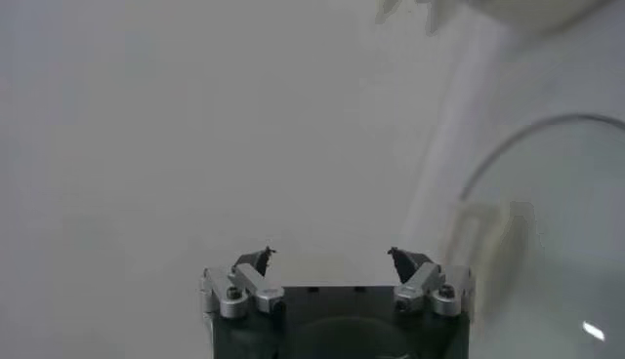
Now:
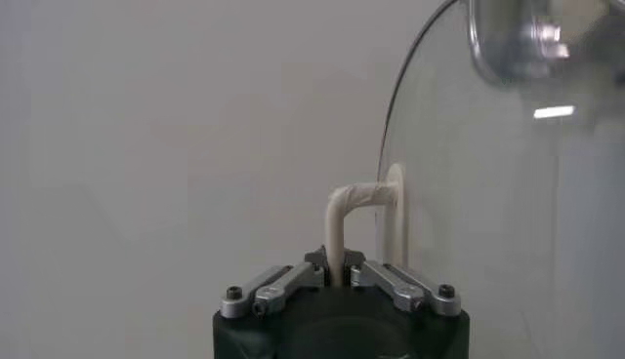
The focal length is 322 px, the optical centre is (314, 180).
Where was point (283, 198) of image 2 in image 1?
[191, 76]
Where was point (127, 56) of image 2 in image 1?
out of view
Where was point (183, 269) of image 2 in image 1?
[78, 113]
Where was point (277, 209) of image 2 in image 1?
[183, 84]
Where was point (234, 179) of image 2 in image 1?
[151, 45]
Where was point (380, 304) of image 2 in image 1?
on the gripper
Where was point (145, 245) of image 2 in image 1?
[46, 80]
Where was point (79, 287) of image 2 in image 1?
out of view
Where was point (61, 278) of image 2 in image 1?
out of view
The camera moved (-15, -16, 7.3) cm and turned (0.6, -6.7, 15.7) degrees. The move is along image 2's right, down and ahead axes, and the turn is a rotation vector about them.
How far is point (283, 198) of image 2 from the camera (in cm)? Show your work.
Match in image 1: (191, 76)
Lens distortion: small
Corrected for the turn = (191, 76) rotated by (-0.6, 6.7, -15.7) degrees = (211, 114)
Parallax in y = 114 - 198 = -84 px
Pixels from centre = 114 - 180 = -66 px
Depth = (focal length * move down - pixels from centre * move ahead) / parallax = (322 * (-16) - (-66) * 7.3) / (-84) = (-5152 - (-481.8)) / (-84) = -4670.2 / (-84) = 55.6 cm
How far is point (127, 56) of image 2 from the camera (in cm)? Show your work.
Match in image 1: out of view, so can't triangulate
Estimated depth ~ 55.6 cm
